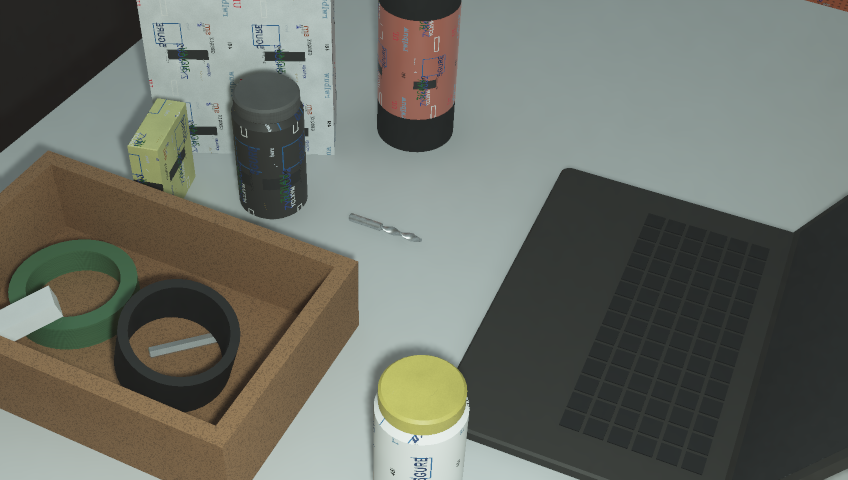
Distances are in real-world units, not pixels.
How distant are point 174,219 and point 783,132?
0.617 metres

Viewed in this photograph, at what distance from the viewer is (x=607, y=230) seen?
1044 millimetres

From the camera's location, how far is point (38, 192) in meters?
0.983

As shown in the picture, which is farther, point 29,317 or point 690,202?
point 690,202

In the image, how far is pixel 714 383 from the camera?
91.8 cm

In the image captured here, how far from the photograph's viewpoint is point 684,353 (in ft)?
3.083

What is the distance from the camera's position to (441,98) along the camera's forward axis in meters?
1.098

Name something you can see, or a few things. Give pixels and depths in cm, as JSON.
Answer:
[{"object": "jar", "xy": [420, 421], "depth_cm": 73.6}]

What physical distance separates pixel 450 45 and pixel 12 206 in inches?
16.04

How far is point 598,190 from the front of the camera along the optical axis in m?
1.083

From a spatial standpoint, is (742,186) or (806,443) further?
(742,186)

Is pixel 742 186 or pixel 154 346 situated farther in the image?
pixel 742 186

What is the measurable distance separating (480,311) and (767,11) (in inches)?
23.39

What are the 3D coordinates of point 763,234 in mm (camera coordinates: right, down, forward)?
(306, -5, 1047)

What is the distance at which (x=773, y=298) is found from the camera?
3.246 ft

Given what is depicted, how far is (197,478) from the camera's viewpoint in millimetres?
825

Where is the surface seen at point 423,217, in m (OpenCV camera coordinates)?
(0.000, -0.021, 1.066)

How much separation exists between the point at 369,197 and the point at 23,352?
363 millimetres
